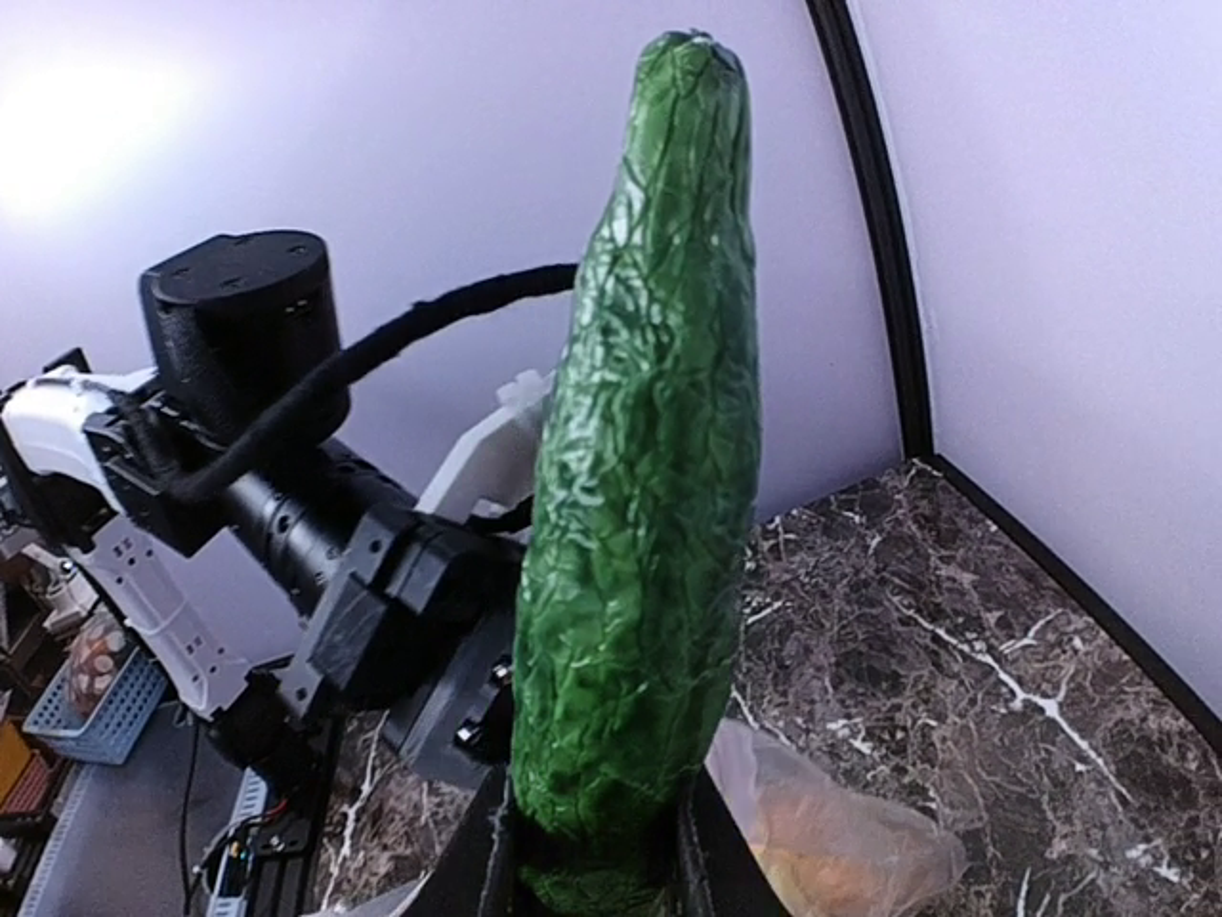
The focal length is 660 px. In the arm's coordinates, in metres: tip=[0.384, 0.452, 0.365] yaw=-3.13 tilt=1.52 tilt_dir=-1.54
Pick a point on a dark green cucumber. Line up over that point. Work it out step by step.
Dark green cucumber: pixel (646, 478)
Where the gripper would land: (595, 792)
Error right in the image ≈ 0.023 m
Error up in the image ≈ 0.001 m
Image right, in the arm's axes = (cos(yaw), sin(yaw)) = (cos(-3.13), sin(-3.13)) = (-1.000, -0.012)
Image up, in the arm's axes = (-sin(yaw), cos(yaw)) = (0.012, -1.000)
Move = error right * image right + error up * image up = 0.023 * (-1.000, -0.012) + 0.001 * (0.012, -1.000) = (-0.023, -0.001) m
New position = tip + move = (0.384, 0.452) + (-0.023, -0.001) = (0.361, 0.451) m
Distance to move = sqrt((-0.023)^2 + (-0.001)^2) = 0.023 m
Already lined up (within 0.02 m)? 0.023 >= 0.02, so no
